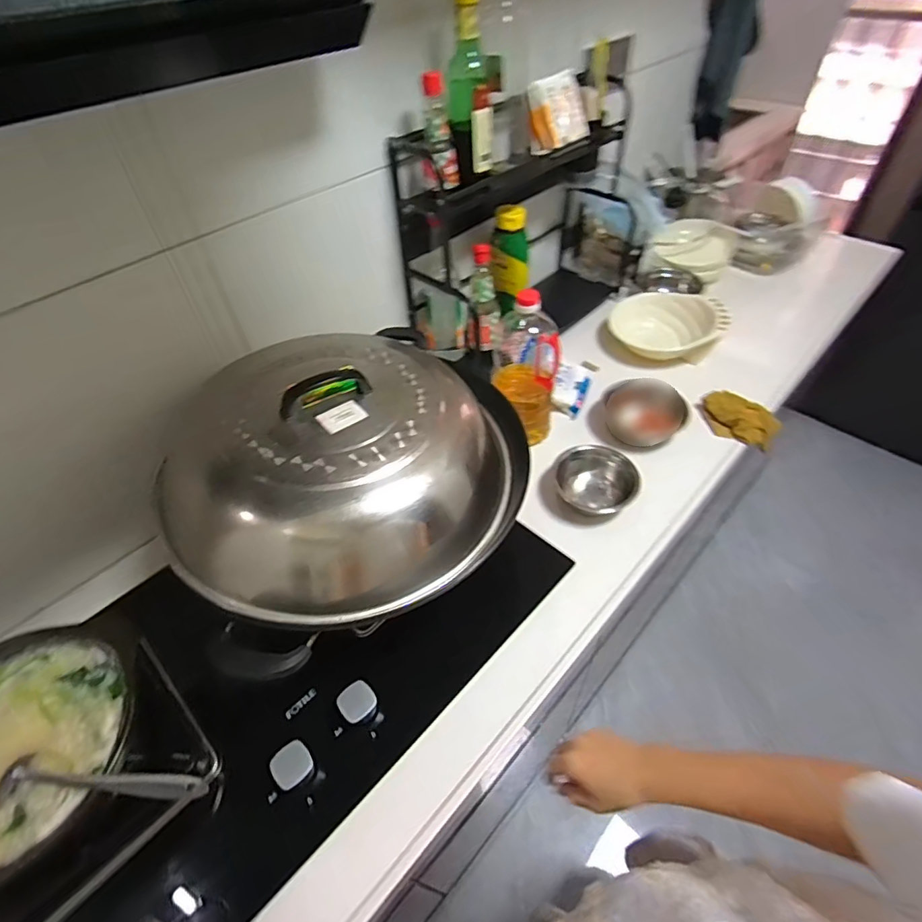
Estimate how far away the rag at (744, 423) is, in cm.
90.1
